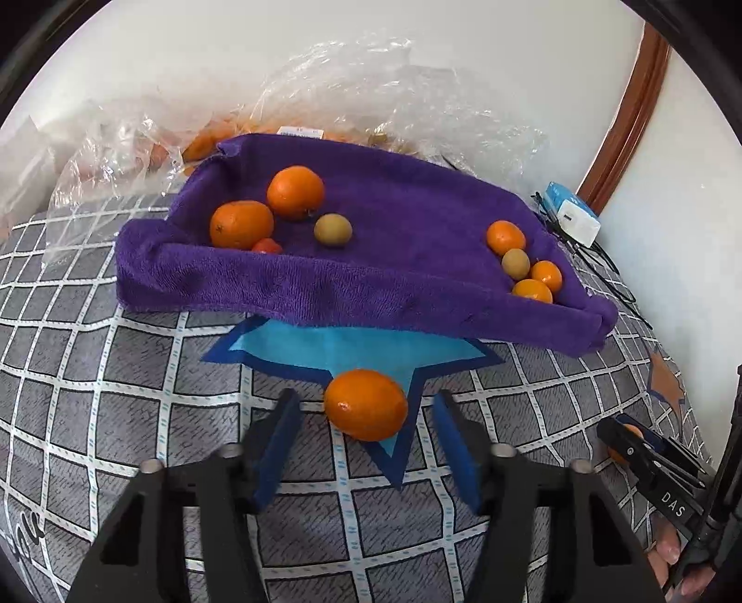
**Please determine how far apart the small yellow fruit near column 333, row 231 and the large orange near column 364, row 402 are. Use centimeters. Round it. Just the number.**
12

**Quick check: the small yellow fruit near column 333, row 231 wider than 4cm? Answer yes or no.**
no

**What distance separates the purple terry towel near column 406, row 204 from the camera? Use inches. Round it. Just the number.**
10

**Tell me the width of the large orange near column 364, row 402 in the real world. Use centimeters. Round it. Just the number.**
4

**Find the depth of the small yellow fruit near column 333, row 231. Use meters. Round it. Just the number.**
0.18

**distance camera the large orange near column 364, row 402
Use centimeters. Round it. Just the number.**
11

